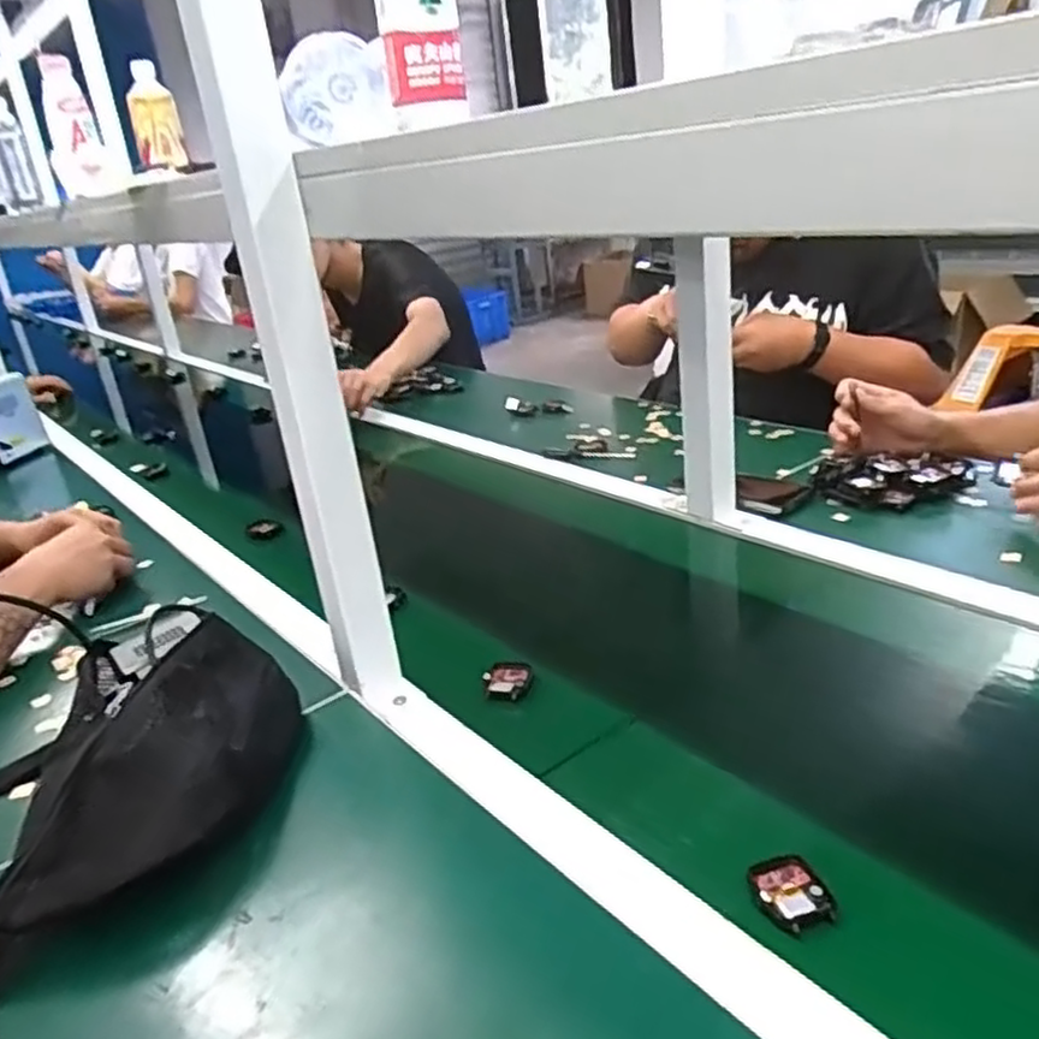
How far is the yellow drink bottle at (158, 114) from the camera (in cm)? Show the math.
Edge pixels: (141, 58), (168, 169)
Actual size: about 15.8 cm
Apparent size = sqrt((168 - 141)^2 + (169 - 58)^2) = 114 px
Focal length: about 850 px
Distance from the camera = focal length * actual size / apparent size = 850 * 15.8 / 114 = 117.8 cm
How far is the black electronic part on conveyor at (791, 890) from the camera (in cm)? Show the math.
Edge pixels: (773, 857), (801, 934)
Actual size: about 4.6 cm
Apparent size = sqrt((801 - 773)^2 + (934 - 857)^2) = 82 px
Distance from the camera = focal length * actual size / apparent size = 850 * 4.6 / 82 = 47.7 cm
